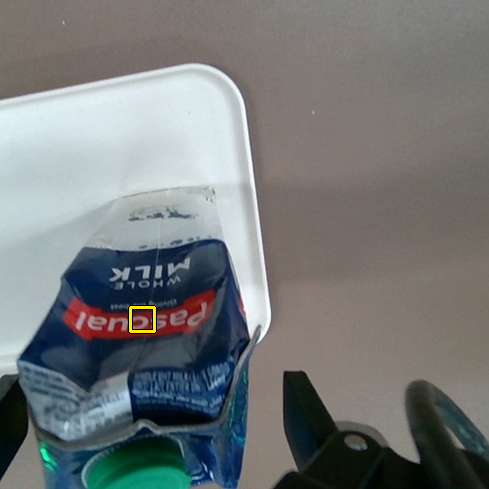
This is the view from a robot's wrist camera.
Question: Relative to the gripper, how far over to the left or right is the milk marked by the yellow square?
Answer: Left: 0.3 cm.

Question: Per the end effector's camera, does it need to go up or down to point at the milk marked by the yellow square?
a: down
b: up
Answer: b: up

